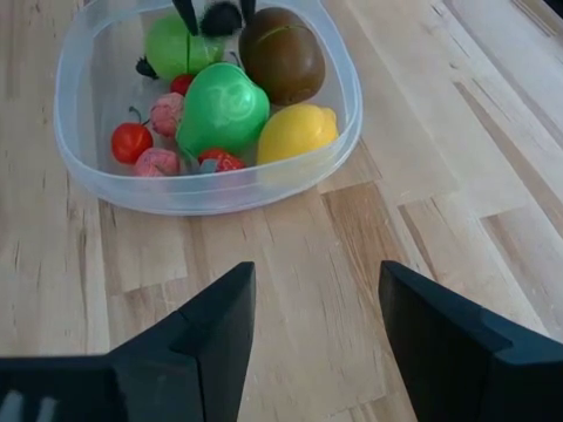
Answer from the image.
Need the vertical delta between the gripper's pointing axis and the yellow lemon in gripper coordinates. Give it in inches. Offset is 1.0 in up.
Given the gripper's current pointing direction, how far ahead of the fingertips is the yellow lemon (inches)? 4.5 in from the fingertips.
